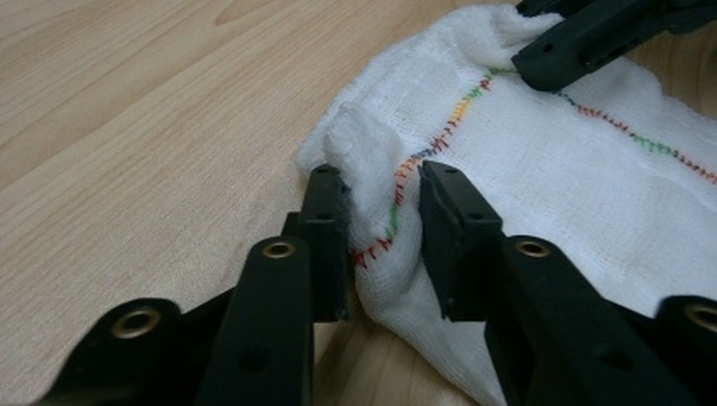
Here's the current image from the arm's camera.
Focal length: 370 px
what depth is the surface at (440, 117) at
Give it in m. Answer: About 0.114 m.
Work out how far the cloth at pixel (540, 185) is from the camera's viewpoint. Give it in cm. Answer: About 10.5 cm.
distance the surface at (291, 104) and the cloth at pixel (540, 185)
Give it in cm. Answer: They're about 8.5 cm apart.
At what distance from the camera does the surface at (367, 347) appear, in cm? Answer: Roughly 9.8 cm from the viewpoint.
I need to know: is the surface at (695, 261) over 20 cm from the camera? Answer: No.
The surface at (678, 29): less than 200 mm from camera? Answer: Yes.
